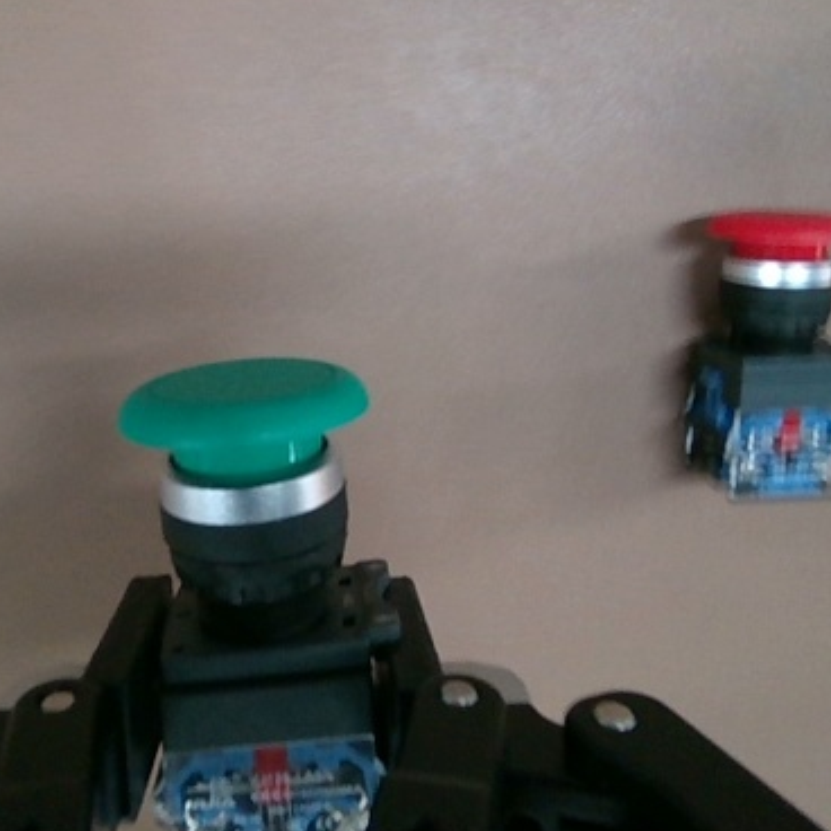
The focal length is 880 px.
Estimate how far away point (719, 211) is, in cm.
25.5
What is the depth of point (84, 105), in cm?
23.9
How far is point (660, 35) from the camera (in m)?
0.247
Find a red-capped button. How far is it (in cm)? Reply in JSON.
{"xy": [759, 233], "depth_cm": 23.0}
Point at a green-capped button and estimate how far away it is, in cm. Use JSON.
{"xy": [238, 423], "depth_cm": 12.9}
